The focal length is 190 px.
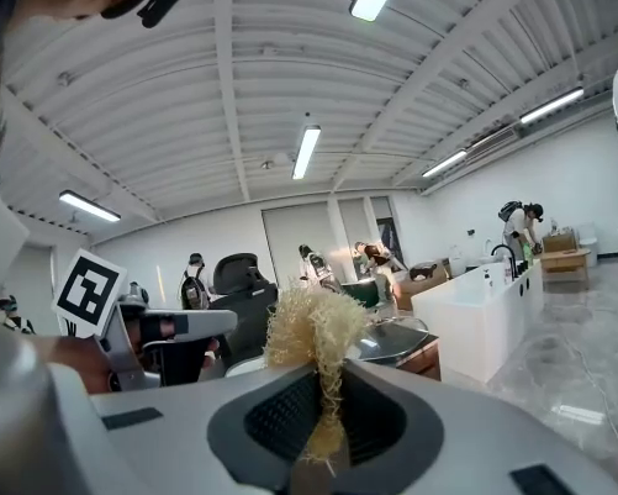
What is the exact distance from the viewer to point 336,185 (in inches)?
159.14

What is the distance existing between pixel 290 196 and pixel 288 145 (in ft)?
5.31

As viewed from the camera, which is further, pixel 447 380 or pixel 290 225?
pixel 290 225

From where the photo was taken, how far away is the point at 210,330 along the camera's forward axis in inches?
7.32

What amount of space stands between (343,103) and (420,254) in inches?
160.86

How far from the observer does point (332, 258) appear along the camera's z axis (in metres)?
4.23

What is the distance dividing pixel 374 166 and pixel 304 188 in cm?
160.5

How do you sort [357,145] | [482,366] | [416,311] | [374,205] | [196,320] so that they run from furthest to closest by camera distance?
[374,205]
[357,145]
[416,311]
[482,366]
[196,320]

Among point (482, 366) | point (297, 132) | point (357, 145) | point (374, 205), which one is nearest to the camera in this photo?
point (482, 366)

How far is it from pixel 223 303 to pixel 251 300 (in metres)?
0.14

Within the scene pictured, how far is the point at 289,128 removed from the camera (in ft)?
7.66

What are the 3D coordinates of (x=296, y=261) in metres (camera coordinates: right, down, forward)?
(-0.270, 0.290, 4.032)

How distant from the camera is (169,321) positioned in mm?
157

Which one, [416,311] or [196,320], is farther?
[416,311]

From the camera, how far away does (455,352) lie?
99.6 centimetres

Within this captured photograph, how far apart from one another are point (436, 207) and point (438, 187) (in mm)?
675

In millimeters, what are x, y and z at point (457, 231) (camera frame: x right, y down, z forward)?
(3901, -523, 4063)

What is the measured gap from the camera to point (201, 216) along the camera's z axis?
3.70 m

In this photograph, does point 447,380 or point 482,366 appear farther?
point 447,380

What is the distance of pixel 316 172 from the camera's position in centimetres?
367.1

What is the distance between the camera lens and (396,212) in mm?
4583

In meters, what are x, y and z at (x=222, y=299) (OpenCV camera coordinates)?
(-0.377, 0.216, 0.763)

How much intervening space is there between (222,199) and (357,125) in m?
2.84
